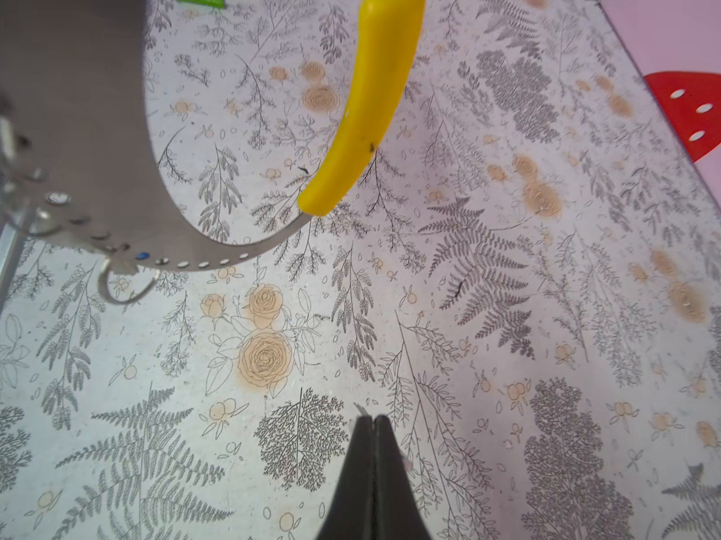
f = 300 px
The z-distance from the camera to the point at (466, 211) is 30 cm.
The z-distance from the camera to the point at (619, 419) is 25 cm.
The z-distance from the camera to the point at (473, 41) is 41 cm.
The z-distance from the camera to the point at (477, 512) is 21 cm.
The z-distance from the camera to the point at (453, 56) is 39 cm.
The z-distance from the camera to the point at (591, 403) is 25 cm.
